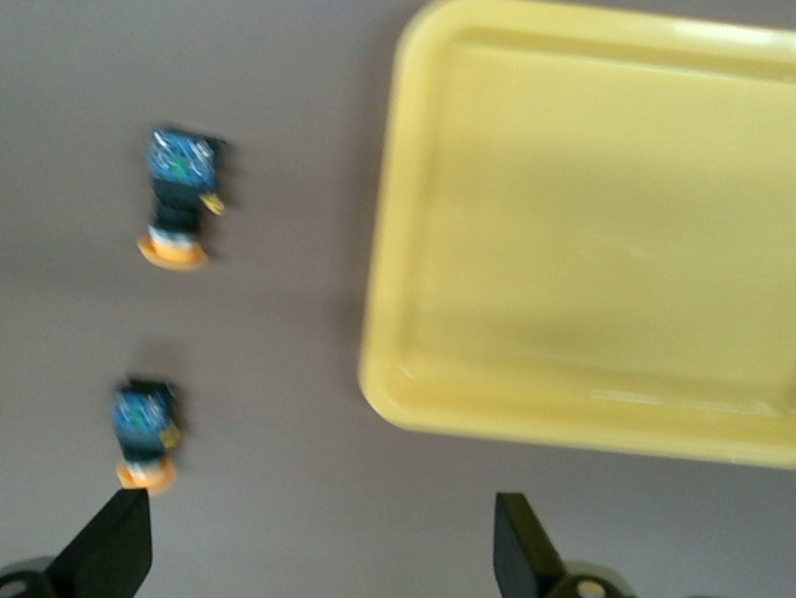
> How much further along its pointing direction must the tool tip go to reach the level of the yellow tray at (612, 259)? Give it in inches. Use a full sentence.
Looking down the gripper's axis, the fingertips are behind the yellow tray at (612, 259) by 8.3 in.
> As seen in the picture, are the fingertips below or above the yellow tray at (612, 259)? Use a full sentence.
In the picture, the fingertips are below the yellow tray at (612, 259).
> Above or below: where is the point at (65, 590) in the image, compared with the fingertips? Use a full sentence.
In the image, the point at (65, 590) is below the fingertips.
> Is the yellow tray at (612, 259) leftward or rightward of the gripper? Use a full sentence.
To bring the tool in line with the yellow tray at (612, 259), nudge it right.
